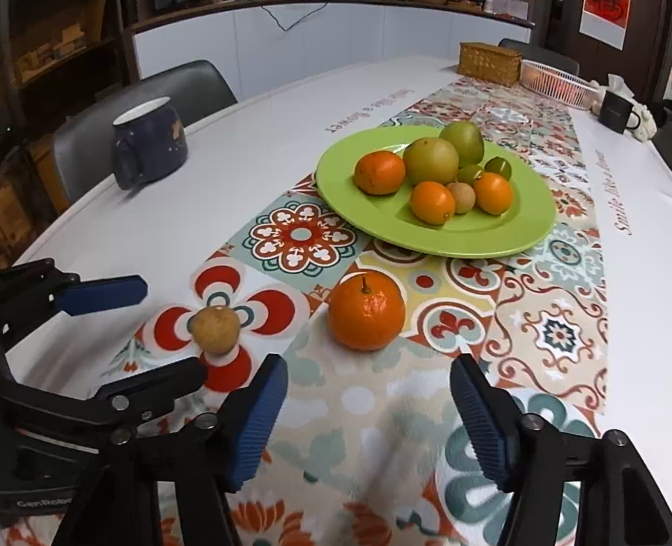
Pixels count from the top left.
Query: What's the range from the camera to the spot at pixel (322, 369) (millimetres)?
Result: It's about 165 mm away.
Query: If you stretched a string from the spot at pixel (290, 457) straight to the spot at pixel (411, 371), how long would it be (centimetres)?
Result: They're about 7.7 cm apart.
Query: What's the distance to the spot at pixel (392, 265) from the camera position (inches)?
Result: Depth: 8.4 in.
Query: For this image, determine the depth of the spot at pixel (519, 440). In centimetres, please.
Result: The spot at pixel (519, 440) sits about 6.6 cm away.
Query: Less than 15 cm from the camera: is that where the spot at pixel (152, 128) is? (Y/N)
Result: N
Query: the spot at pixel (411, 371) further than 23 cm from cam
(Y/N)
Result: N
